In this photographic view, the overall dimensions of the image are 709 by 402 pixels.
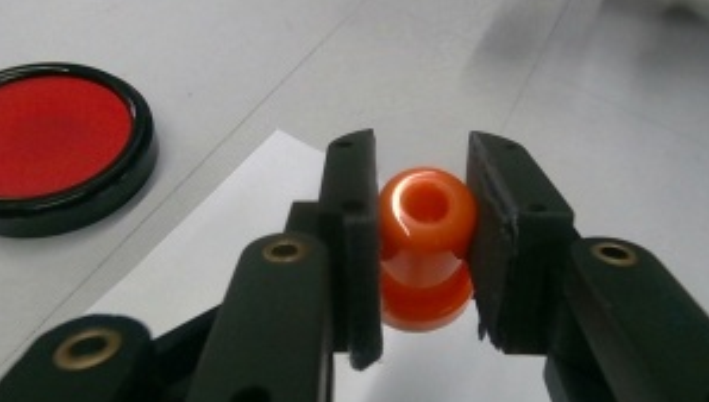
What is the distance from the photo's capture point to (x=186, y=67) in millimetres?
223

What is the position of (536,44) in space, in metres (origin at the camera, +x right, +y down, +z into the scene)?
(0.094, -0.081, 0.264)

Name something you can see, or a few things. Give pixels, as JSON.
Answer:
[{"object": "white paper sheet", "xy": [239, 236]}]

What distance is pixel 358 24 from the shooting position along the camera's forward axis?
0.255m

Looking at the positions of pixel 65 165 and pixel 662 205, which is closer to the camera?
pixel 65 165

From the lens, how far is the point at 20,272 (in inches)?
6.27

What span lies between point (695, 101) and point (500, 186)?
22.7 centimetres

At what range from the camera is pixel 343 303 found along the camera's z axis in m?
0.078

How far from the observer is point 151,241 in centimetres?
17.0

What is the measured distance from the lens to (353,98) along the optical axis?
0.223m

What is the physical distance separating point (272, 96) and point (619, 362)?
18.4 centimetres

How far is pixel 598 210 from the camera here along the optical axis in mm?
199

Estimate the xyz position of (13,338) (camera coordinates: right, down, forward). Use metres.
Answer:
(-0.095, 0.039, 0.147)

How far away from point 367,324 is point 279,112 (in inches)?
5.81

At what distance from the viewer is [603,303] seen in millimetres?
61

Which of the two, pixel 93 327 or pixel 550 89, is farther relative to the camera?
pixel 550 89

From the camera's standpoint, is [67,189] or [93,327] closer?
[93,327]

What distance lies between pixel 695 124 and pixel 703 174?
0.034 meters
